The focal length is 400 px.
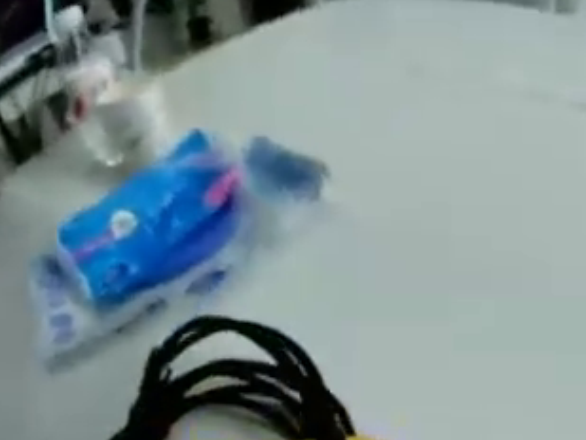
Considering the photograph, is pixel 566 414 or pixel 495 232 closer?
pixel 566 414

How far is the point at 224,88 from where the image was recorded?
51.7 centimetres

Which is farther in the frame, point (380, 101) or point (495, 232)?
point (380, 101)

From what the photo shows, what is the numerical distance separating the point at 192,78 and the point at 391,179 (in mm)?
441

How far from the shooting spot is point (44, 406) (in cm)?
18.0

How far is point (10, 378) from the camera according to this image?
200 millimetres

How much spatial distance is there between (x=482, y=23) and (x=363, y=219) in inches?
23.70

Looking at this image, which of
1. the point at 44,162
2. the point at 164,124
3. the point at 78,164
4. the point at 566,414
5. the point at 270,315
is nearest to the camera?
the point at 566,414

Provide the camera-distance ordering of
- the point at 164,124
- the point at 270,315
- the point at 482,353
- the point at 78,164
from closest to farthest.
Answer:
the point at 482,353, the point at 270,315, the point at 164,124, the point at 78,164

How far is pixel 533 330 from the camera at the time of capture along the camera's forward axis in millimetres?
161

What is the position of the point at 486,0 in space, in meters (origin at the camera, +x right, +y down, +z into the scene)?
(0.478, -0.578, 0.834)

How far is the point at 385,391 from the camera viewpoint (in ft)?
0.515

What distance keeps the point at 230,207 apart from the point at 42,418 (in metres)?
0.178

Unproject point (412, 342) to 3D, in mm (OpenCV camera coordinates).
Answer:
(55, 56, 173)

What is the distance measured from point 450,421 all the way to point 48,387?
0.712ft

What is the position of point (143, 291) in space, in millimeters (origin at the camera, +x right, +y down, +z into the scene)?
(-90, 41, 226)

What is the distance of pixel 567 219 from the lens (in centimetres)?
21.2

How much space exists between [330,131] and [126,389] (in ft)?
0.868

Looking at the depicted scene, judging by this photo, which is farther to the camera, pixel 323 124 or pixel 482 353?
pixel 323 124

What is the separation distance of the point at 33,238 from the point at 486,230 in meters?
0.382

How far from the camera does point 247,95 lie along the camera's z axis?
46.9cm

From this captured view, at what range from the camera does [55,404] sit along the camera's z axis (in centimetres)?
18.0

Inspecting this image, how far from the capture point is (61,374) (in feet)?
0.646
